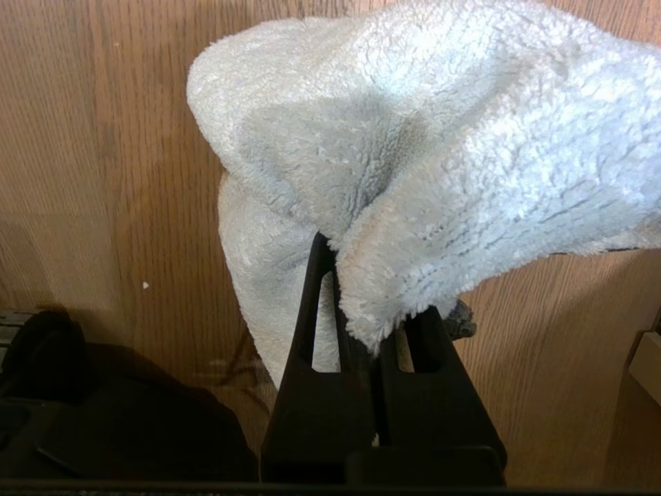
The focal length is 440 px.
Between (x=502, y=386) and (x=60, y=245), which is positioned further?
(x=502, y=386)

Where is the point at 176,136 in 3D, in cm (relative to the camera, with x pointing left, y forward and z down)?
(15.4, 43.4, -11.1)

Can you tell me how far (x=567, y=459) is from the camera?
617 mm

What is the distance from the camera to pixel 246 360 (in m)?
0.538

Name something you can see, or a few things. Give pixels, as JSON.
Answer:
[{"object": "cloth", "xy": [472, 137]}]

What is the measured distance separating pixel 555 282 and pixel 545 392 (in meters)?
0.159

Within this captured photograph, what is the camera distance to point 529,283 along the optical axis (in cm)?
50.3

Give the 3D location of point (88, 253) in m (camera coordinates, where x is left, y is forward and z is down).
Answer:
(0.269, 0.482, 0.006)

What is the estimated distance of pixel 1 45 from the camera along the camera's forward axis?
400 mm

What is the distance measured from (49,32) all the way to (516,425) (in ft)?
2.262

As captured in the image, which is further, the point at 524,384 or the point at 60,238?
the point at 524,384

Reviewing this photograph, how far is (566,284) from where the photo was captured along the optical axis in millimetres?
505

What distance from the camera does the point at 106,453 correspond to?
0.356m

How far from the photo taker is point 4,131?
0.430 meters

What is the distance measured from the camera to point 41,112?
42.4cm

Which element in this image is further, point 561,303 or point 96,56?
point 561,303

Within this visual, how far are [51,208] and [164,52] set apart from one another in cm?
20.8

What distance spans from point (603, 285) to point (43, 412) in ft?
1.871
